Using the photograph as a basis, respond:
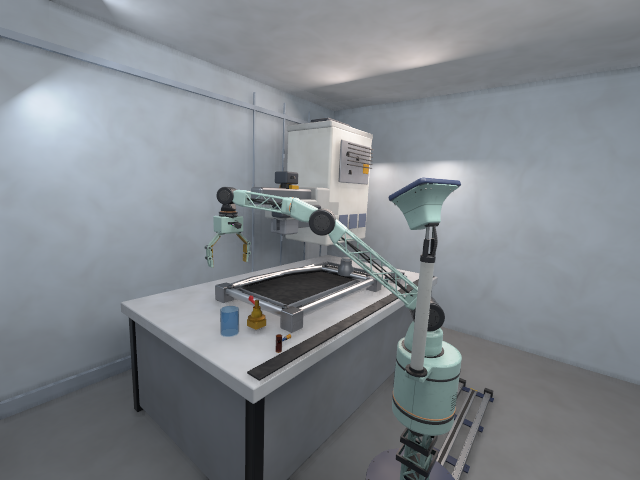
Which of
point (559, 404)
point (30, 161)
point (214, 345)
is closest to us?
point (214, 345)

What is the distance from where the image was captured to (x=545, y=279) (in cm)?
341.1

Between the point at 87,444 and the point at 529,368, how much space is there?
3.95m

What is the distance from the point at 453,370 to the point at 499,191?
115.81 inches

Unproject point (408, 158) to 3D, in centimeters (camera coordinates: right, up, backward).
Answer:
(121.6, 112.0, -422.8)

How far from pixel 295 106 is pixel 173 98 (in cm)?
173.0

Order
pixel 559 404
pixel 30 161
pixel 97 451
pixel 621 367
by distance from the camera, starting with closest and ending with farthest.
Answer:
pixel 97 451, pixel 30 161, pixel 559 404, pixel 621 367

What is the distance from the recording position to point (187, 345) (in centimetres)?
170.0

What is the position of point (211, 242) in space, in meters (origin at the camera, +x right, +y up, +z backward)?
(-0.508, -0.012, -1.440)

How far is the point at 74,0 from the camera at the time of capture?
217.3 centimetres

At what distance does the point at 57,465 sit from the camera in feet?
6.27

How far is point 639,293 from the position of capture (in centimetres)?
296.3

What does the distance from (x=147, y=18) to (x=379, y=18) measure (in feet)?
5.80

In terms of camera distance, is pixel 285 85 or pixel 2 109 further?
pixel 285 85

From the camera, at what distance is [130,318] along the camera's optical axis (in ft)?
7.42

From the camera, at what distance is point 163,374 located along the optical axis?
6.691ft

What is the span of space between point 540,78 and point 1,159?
4.74 metres

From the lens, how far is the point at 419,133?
4102 millimetres

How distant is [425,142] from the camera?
4065mm

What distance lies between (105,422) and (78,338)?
76.5 centimetres

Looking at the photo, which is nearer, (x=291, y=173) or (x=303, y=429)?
(x=303, y=429)

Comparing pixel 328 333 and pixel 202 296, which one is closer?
pixel 328 333

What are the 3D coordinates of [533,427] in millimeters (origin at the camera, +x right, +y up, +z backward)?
(1668, -1465, -2405)
